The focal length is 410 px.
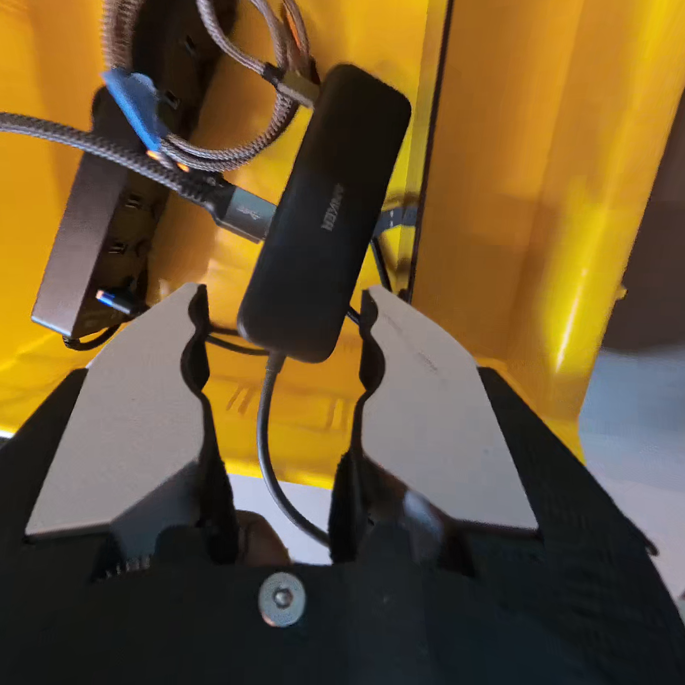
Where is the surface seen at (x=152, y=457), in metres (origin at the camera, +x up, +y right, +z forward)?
(-0.020, -0.034, 0.068)

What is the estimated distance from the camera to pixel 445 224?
8.04 inches

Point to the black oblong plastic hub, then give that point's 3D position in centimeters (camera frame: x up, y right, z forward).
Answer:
(324, 212), at (4.3, -0.8, 13.0)

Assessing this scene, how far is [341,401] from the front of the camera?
0.647 ft

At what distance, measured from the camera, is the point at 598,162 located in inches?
6.03

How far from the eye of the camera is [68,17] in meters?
0.172

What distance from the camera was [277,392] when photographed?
19.7cm

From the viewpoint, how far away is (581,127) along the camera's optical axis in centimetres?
16.5

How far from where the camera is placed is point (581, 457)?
0.168 metres

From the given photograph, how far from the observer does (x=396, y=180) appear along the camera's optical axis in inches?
7.74

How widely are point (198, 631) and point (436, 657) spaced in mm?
27

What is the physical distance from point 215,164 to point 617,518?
0.163 meters

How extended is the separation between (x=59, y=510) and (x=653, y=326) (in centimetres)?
25.8

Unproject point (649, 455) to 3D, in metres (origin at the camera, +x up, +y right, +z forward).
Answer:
(-0.060, 0.163, 0.254)

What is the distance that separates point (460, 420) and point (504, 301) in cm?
14.8
